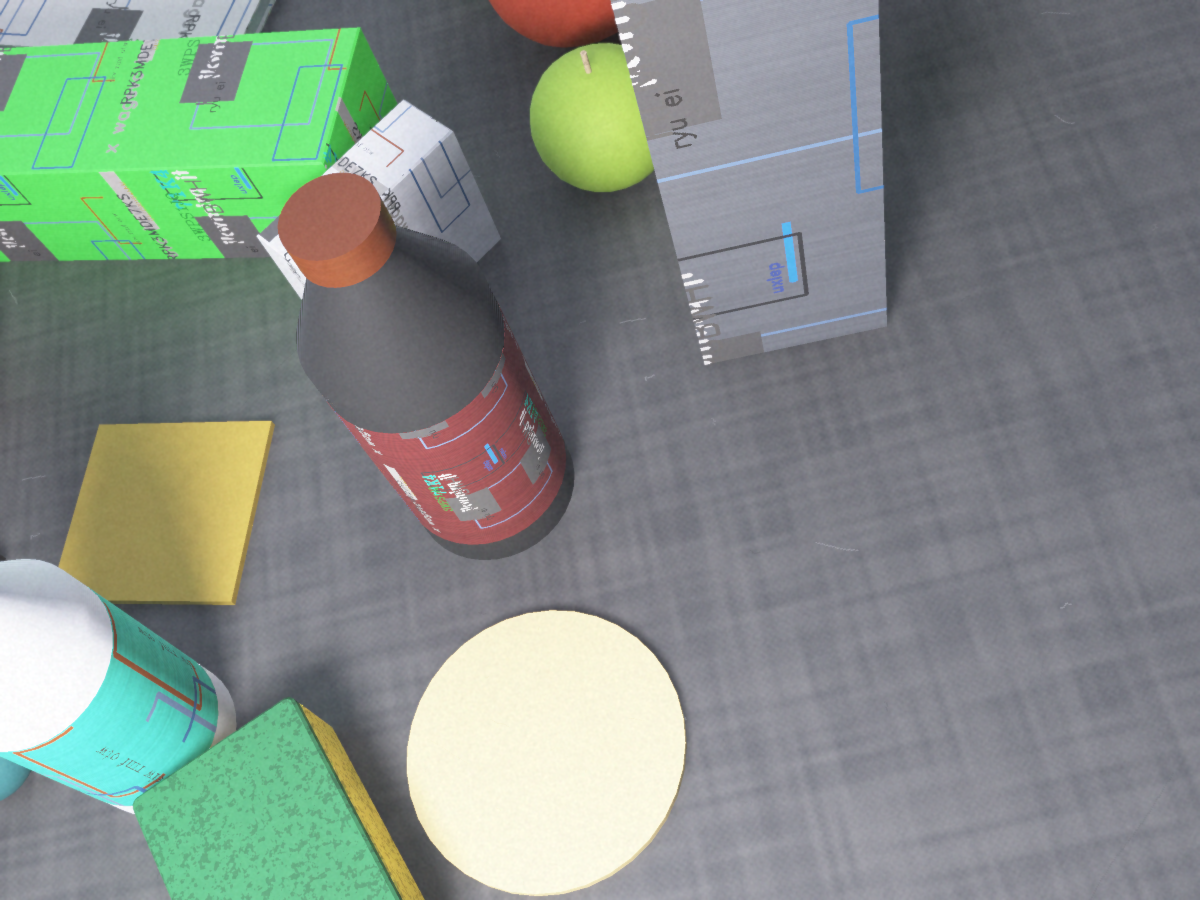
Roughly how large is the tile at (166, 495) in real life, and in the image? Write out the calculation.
Real span ≈ 7.8 cm
Endpoints: (143, 603), (182, 423)
Apparent span = sqrt((182 - 143)^2 + (603 - 423)^2) = 184 px
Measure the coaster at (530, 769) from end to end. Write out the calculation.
Real span ≈ 9.8 cm
Endpoints: (444, 856), (649, 651)
Apparent span = sqrt((649 - 444)^2 + (856 - 651)^2) = 290 px
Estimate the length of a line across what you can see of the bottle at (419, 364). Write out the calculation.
Real span ≈ 6.0 cm
Endpoints: (332, 408), (506, 321)
Apparent span = sqrt((506 - 332)^2 + (408 - 321)^2) = 195 px
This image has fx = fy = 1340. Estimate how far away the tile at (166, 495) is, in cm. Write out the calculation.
Distance = focal length * real span / apparent span = 1340 * 7.8 / 184 = 56.8 cm
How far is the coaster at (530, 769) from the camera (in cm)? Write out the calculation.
Distance = focal length * real span / apparent span = 1340 * 9.8 / 290 = 45.3 cm
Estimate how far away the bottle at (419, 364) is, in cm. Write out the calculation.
Distance = focal length * real span / apparent span = 1340 * 6.0 / 195 = 41.2 cm
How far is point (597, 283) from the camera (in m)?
0.551
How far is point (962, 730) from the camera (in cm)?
43.9
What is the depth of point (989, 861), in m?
0.419
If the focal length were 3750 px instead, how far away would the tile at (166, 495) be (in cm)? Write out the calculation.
Distance = focal length * real span / apparent span = 3750 * 7.8 / 184 = 159.0 cm
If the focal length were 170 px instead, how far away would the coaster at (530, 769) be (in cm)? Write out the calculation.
Distance = focal length * real span / apparent span = 170 * 9.8 / 290 = 5.7 cm
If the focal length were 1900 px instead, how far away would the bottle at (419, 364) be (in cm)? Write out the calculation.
Distance = focal length * real span / apparent span = 1900 * 6.0 / 195 = 58.5 cm
